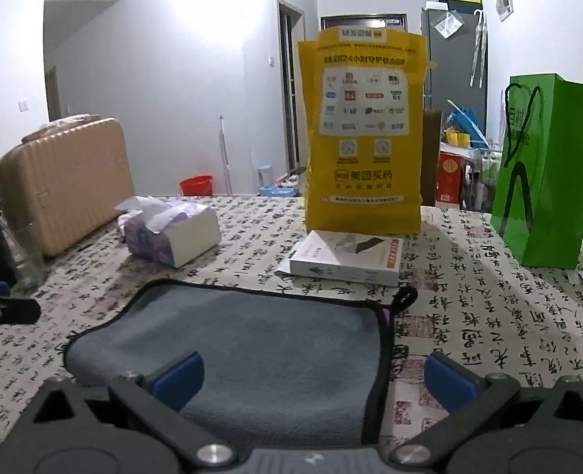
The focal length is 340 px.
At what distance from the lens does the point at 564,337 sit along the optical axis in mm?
250

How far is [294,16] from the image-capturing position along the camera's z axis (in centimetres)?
348.9

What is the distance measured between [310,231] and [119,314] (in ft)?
0.987

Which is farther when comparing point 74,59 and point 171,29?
point 74,59

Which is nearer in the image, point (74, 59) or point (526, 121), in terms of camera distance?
point (526, 121)

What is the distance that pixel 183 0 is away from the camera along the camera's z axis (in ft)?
7.951

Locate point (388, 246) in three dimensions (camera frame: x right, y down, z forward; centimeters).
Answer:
(12.3, 1.1, 41.8)

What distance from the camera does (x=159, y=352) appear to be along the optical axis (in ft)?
0.913

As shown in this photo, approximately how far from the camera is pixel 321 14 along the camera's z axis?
399.1cm

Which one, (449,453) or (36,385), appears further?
(36,385)

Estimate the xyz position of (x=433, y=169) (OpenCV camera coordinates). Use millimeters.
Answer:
(480, -242, 1076)

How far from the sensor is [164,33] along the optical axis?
8.541 feet

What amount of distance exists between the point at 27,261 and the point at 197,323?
38.8 cm

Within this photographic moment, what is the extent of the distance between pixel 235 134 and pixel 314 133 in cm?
252.9

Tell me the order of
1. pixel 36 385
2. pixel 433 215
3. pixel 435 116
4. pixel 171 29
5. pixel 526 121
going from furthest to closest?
pixel 171 29 → pixel 435 116 → pixel 433 215 → pixel 526 121 → pixel 36 385

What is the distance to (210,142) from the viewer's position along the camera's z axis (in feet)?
9.537

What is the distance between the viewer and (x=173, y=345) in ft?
0.941

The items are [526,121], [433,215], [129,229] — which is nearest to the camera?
[526,121]

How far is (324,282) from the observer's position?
0.394 m

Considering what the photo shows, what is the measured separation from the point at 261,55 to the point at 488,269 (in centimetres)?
303.4

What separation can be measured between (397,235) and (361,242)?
9.8cm

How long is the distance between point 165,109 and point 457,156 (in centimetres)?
255.6

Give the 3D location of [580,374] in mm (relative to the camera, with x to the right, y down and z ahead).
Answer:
(262, 118, 203)
